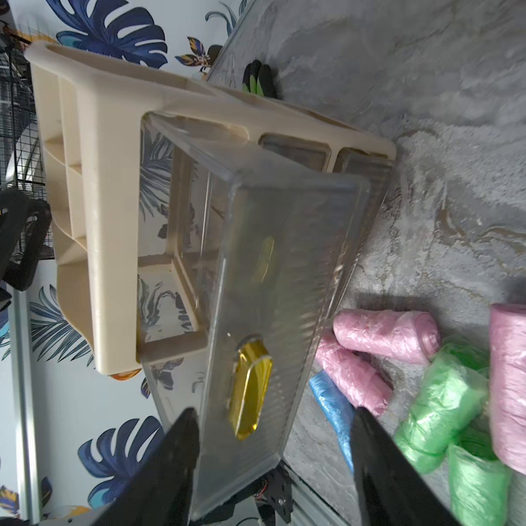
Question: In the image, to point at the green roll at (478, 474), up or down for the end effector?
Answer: Down.

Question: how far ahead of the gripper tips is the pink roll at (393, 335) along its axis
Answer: 0.141 metres.

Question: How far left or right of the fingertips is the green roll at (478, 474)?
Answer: Right: 0.143 metres.

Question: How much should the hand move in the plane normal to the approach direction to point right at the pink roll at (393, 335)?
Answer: Right: 0.101 metres and down: 0.084 metres.

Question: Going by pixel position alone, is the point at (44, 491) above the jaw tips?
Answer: No.

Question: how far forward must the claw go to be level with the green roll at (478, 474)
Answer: 0.061 metres.

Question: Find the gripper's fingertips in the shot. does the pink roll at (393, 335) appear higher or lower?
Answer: Higher.

